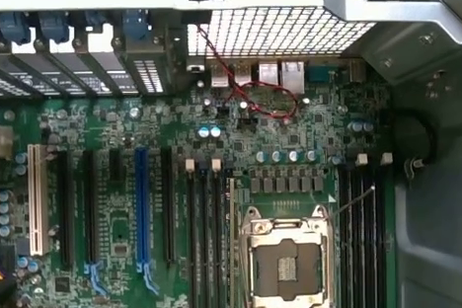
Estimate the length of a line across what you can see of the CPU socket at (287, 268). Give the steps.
True span ~ 7.0 cm
Endpoints: (248, 268), (333, 268)
Span in pixels = 333 - 248 = 85 px
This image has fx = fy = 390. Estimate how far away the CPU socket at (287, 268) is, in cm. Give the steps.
Depth = focal length * true span / span in pixels = 390 * 7.0 / 85 = 32.1 cm
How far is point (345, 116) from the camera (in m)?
0.32
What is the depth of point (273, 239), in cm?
31.5
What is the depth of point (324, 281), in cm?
31.7
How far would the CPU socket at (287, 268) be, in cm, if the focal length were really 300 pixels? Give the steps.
Depth = focal length * true span / span in pixels = 300 * 7.0 / 85 = 24.7 cm
